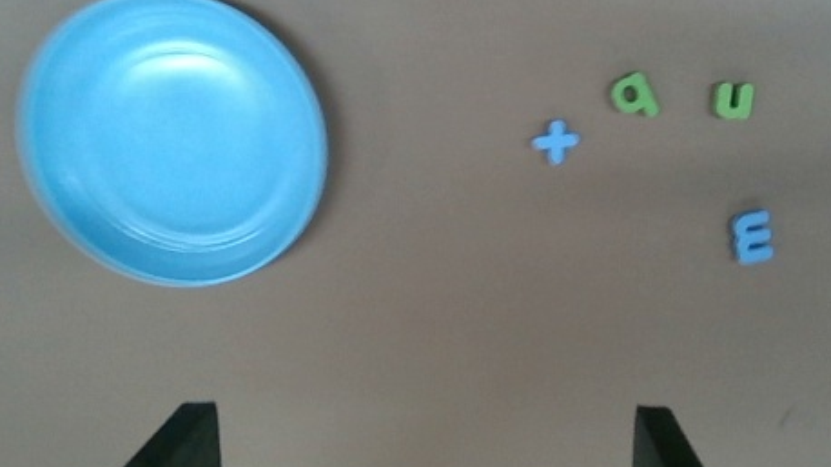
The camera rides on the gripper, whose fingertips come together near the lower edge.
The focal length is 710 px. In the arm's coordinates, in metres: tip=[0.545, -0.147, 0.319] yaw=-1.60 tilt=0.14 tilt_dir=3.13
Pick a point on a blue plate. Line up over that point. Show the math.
Blue plate: pixel (176, 139)
Going straight down, the gripper lands at: (453, 159)
Gap right in the image: about -0.190 m
Gap up in the image: about 0.020 m
Image right, in the arm's axes = (cos(yaw), sin(yaw)) = (cos(-1.60), sin(-1.60)) = (-0.029, -1.000)
Image up, in the arm's axes = (-sin(yaw), cos(yaw)) = (1.000, -0.029)
Move = gap right * image right + gap up * image up = -0.190 * (-0.029, -1.000) + 0.020 * (1.000, -0.029) = (0.026, 0.189) m
Target = tip + move = (0.545, -0.147) + (0.026, 0.189) = (0.571, 0.042) m
Length of the move = sqrt(0.026^2 + 0.189^2) = 0.191 m
Lined up before the move (within 0.02 m)? 0.191 >= 0.02, so no
